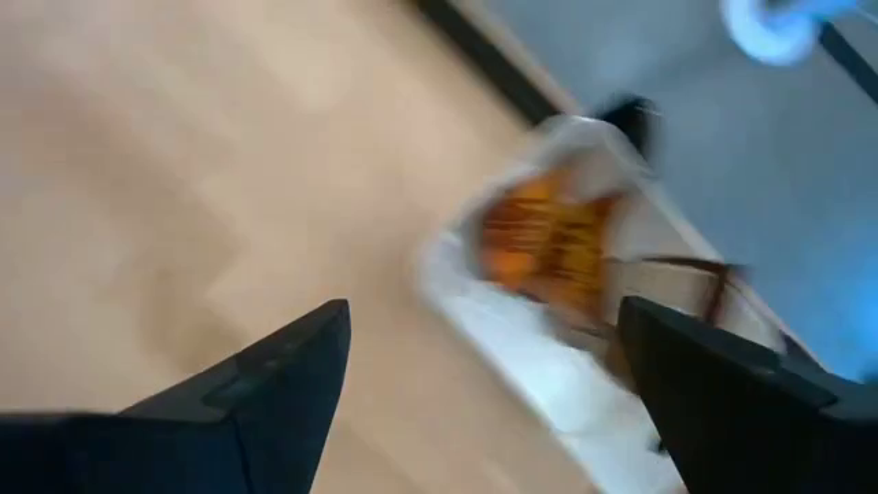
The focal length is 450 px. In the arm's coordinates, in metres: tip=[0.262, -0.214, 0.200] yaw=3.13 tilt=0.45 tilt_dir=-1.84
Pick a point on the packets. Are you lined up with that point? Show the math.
Packets: at (550, 254)
Going straight down, the gripper lands at: (417, 297)
Gap right in the image ≈ 0.059 m
Gap up in the image ≈ 0.025 m
Image right, in the arm's axes = (cos(yaw), sin(yaw)) = (cos(3.13), sin(3.13)) = (-1.000, 0.012)
Image up, in the arm's axes = (-sin(yaw), cos(yaw)) = (-0.012, -1.000)
Move = gap right × image right + gap up × image up = 0.059 × (-1.000, 0.012) + 0.025 × (-0.012, -1.000) = (-0.059, -0.024) m
Target = tip + move = (0.262, -0.214) + (-0.059, -0.024) = (0.203, -0.238) m
Length of the move = √((-0.059)² + (-0.024)²) = 0.064 m
Lined up (within 0.02 m)? 0.064 ≥ 0.02, so no
